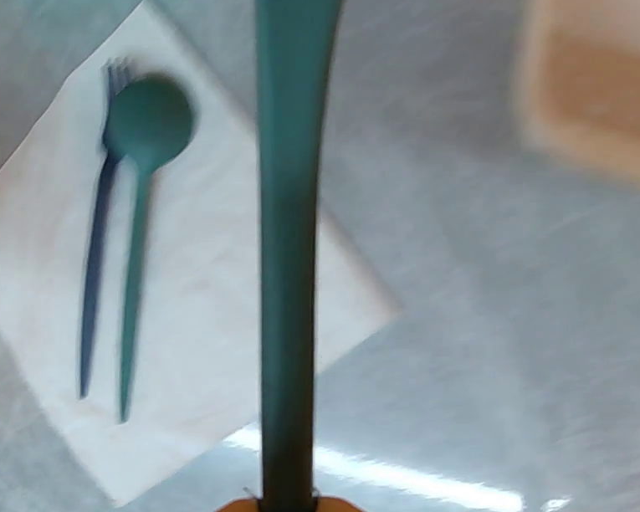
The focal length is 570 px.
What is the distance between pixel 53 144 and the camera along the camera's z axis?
0.914 feet

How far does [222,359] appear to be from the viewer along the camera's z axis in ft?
0.853

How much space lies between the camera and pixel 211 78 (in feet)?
0.835

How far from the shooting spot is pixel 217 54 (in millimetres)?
253

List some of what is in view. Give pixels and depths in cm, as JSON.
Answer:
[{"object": "knife", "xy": [295, 145], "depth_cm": 5.9}]

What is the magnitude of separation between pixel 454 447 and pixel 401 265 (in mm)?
86

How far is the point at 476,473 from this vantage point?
23.5 cm

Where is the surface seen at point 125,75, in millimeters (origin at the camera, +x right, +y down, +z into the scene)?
(-98, -91, 264)

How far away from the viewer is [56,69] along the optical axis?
278 millimetres

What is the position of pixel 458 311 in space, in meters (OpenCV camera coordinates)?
(0.059, 0.024, 0.234)

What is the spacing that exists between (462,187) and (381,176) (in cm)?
3.5

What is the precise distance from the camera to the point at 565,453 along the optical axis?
0.737ft

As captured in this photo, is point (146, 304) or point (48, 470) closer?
point (146, 304)

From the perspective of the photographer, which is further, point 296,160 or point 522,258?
point 522,258

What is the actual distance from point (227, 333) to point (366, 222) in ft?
0.269

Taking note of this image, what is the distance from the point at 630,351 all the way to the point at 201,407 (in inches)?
7.97

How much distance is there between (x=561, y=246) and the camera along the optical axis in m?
0.221

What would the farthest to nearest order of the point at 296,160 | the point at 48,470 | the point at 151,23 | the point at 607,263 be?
the point at 48,470 > the point at 151,23 > the point at 607,263 > the point at 296,160
